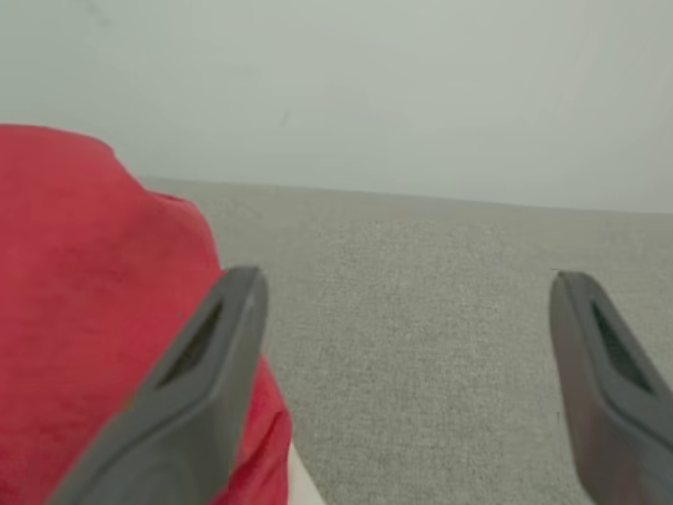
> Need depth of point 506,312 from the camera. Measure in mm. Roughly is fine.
331 mm
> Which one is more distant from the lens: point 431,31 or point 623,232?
point 431,31
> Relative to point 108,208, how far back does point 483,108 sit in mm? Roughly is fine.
427 mm
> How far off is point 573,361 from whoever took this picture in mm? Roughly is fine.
92 mm
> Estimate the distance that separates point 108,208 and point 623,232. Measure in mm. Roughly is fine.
333 mm
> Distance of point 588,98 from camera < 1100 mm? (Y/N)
Y
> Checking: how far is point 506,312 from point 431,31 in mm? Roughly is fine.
341 mm
